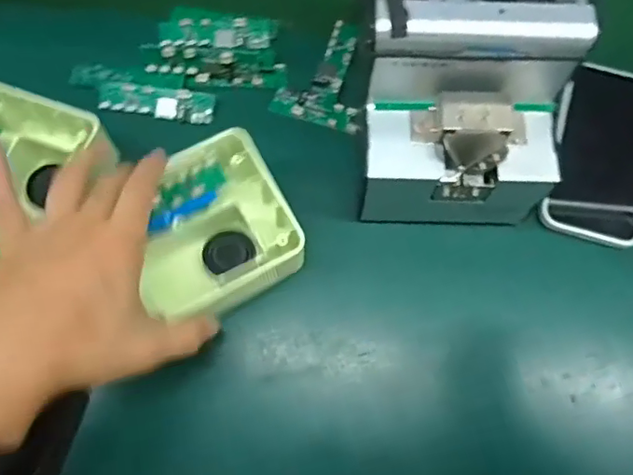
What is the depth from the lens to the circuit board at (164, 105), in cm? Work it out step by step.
Edges: (97, 92), (214, 111)
Physical span parallel to the image plane ≈ 9.6 cm
Span in the image = √((214 - 97)² + (111 - 92)²) = 119 px
Focal length ≈ 530 px
Depth = focal length · physical span / span in the image = 530 · 9.6 / 119 = 42.8 cm
